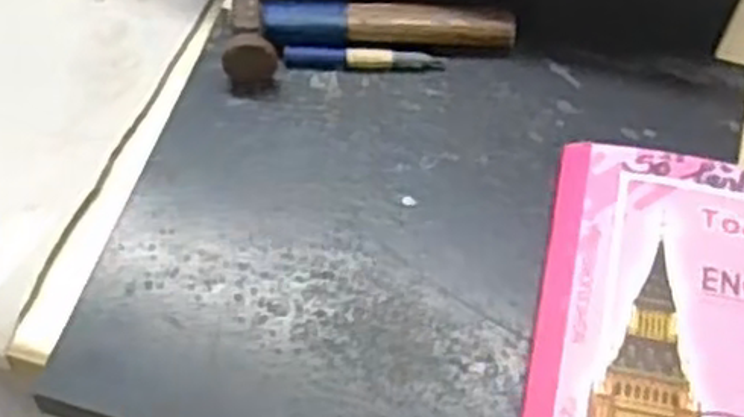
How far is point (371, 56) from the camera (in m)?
0.561
